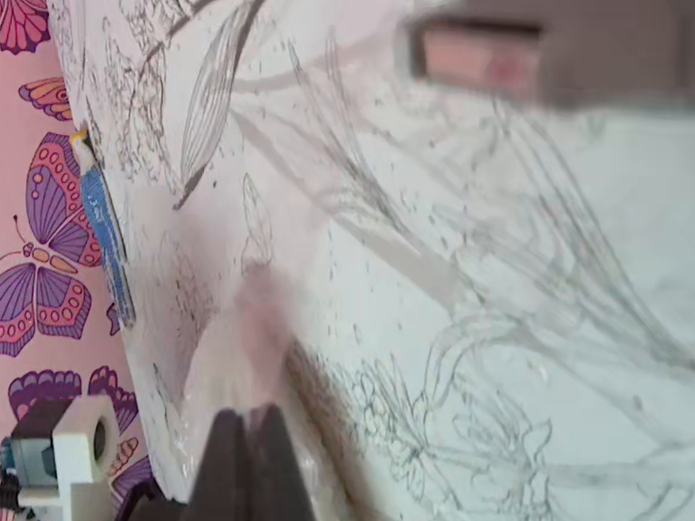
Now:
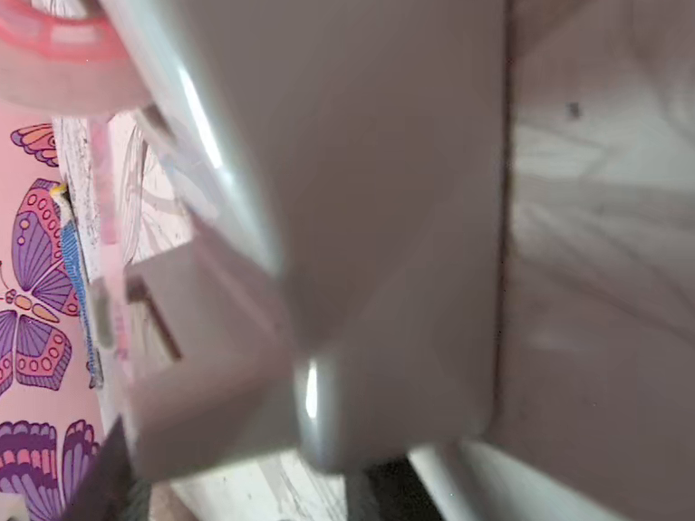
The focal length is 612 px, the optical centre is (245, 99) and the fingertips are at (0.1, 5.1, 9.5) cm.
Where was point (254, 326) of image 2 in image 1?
out of view
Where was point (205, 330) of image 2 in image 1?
out of view
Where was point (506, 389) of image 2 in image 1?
out of view
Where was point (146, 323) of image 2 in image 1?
[464, 45]
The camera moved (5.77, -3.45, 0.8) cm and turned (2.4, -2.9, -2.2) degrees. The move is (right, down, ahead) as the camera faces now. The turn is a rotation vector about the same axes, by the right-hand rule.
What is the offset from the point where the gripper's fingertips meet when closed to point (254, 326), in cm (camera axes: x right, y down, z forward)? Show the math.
In image 1: out of view, so can't triangulate
Depth by eye: about 7.7 cm
Right of the camera: about 0.1 cm
Down from the camera: about 2.7 cm
From the fingertips = (right, down, depth) - fingertips = (0.1, 2.7, 7.7) - (0.1, 5.1, 9.5) = (0.0, -2.4, -1.8) cm
Is that point where the fingertips would close? no
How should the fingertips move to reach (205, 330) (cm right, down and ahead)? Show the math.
In image 1: out of view, so can't triangulate
Depth by eye: about 8.0 cm
Right of the camera: about -0.5 cm
Down from the camera: about 2.8 cm
From the fingertips = (right, down, depth) - fingertips = (-0.5, 2.8, 8.0) - (0.1, 5.1, 9.5) = (-0.6, -2.3, -1.5) cm
Is that point where the fingertips would close? no
